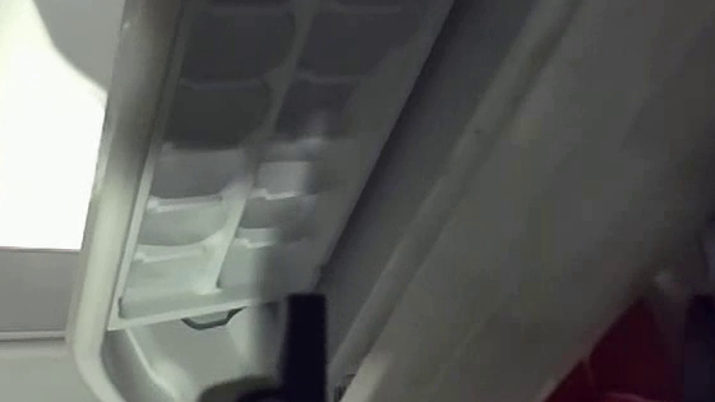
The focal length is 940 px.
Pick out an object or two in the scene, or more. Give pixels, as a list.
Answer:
- freezer-door bin [541,161]

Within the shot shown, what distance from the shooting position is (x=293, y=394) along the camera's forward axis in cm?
12.6

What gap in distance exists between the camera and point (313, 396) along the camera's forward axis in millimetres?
127

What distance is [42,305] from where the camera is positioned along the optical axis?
1.889 feet

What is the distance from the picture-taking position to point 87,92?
64.5 cm

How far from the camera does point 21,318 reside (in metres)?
0.557

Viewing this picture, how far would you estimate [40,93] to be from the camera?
863 millimetres
